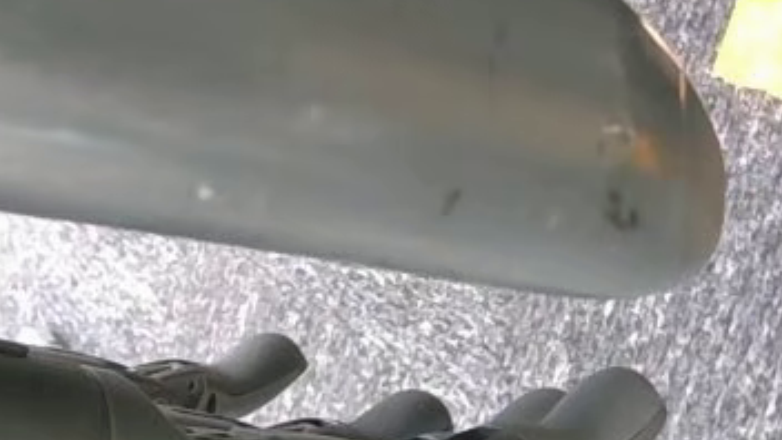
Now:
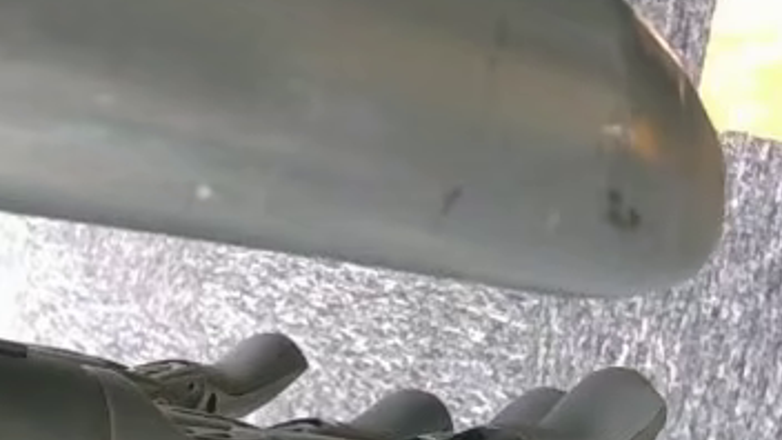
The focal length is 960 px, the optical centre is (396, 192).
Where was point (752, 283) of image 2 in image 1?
[749, 242]
